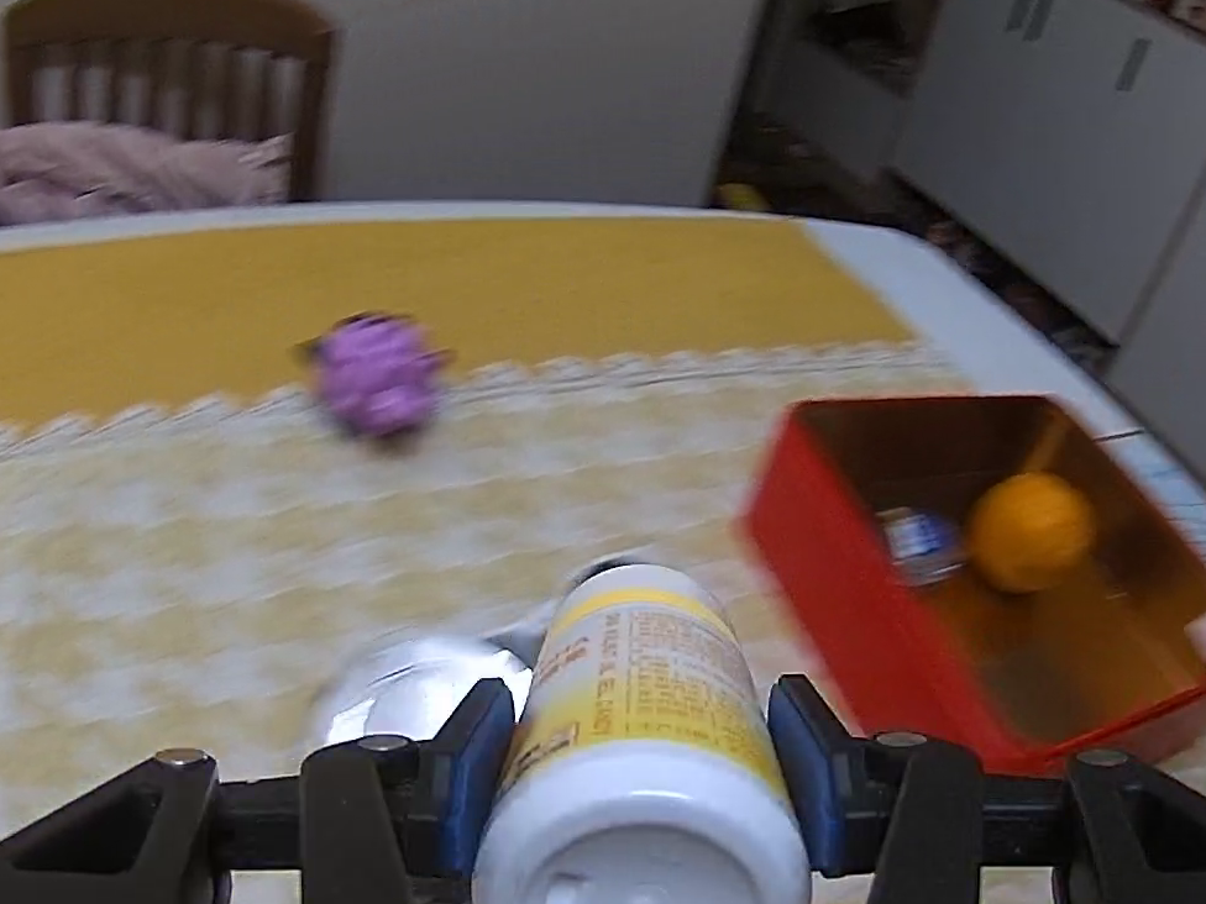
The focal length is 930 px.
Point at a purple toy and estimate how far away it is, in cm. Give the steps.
Location: (372, 363)
Edge pixels: (377, 313), (377, 436)
Span in the image = 436 - 313 = 123 px
True span ~ 5.4 cm
Depth = focal length * true span / span in the image = 930 * 5.4 / 123 = 40.8 cm
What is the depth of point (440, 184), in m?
1.281
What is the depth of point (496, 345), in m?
0.470
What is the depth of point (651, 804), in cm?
9.6
